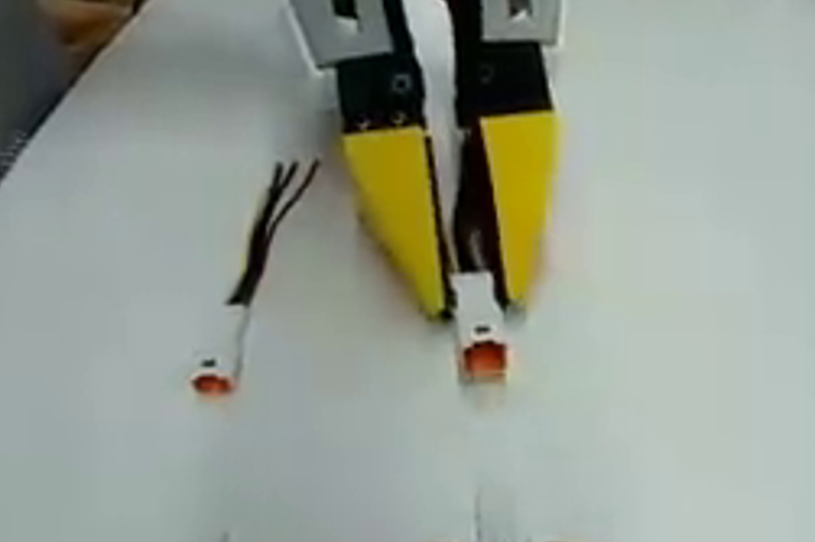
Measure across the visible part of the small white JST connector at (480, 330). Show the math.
Actual span ≈ 2.6 cm
Edge pixels: (477, 273), (484, 379)
Span in pixels = √((484 - 477)² + (379 - 273)²) = 106 px
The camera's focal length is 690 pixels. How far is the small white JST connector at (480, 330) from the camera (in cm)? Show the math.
Distance = focal length × actual span / span in pixels = 690 × 2.6 / 106 = 16.9 cm
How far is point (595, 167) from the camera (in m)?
0.23
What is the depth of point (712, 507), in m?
0.13
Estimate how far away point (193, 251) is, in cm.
19.5
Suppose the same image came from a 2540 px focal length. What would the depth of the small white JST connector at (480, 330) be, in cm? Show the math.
Distance = focal length × actual span / span in pixels = 2540 × 2.6 / 106 = 62.3 cm
